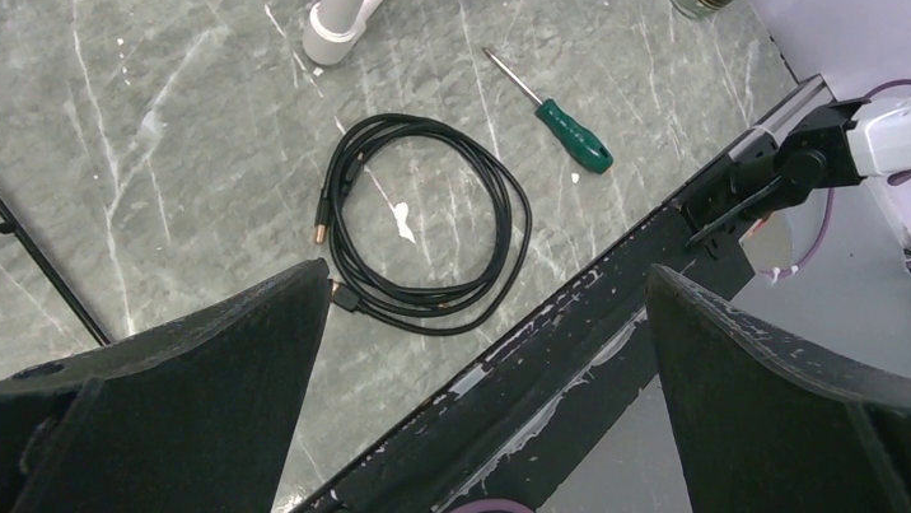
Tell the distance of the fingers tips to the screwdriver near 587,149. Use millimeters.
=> Approximately 375 millimetres
